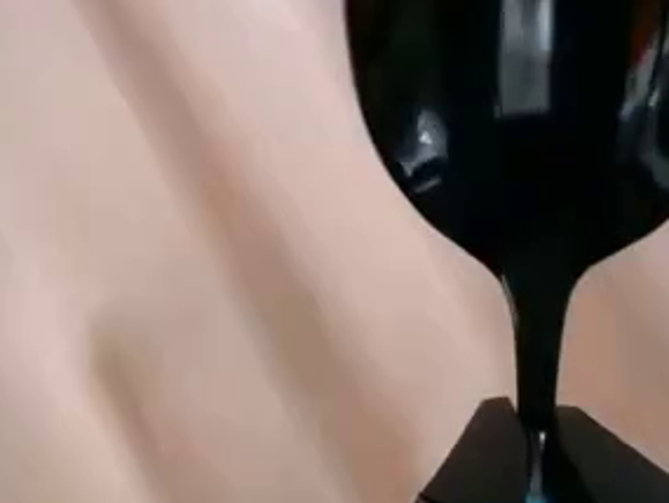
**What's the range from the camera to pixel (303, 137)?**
0.157 m

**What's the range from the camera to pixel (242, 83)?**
0.162 m

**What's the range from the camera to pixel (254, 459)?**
0.162 m

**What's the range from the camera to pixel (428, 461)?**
0.147 m

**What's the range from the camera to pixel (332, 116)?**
0.154 m

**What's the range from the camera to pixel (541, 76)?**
0.080 m

